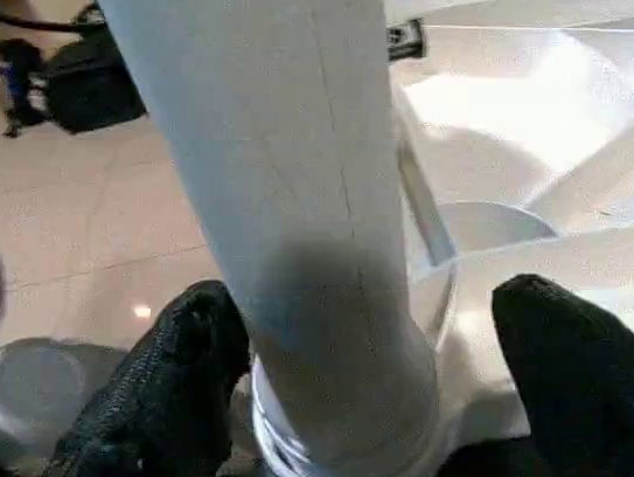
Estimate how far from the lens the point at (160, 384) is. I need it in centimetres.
6.6 centimetres, roughly.

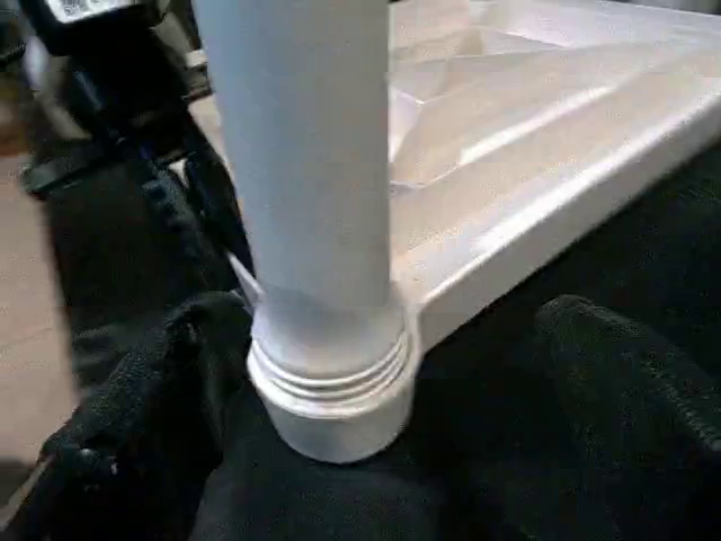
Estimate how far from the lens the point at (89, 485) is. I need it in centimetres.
4.8 centimetres, roughly.

